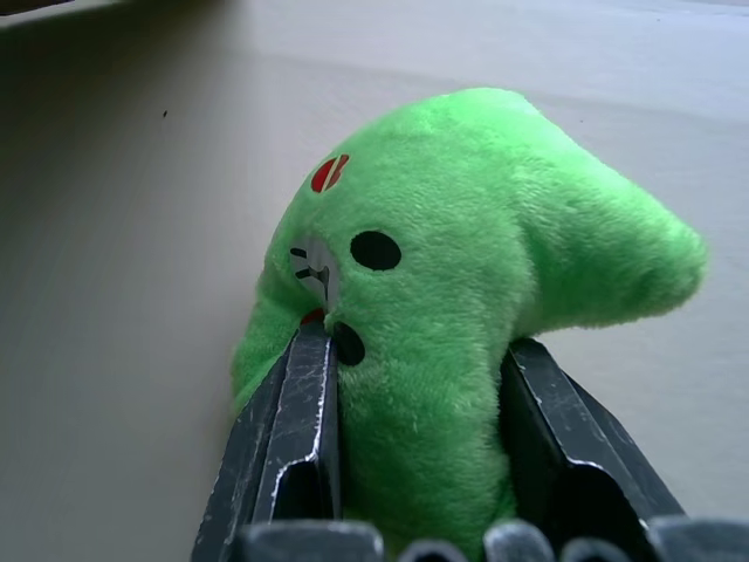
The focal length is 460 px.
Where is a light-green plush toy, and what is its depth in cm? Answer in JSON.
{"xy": [468, 269], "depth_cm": 7.3}
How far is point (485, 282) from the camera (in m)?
0.073
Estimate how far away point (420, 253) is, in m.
0.075
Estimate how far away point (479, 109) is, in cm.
9.2
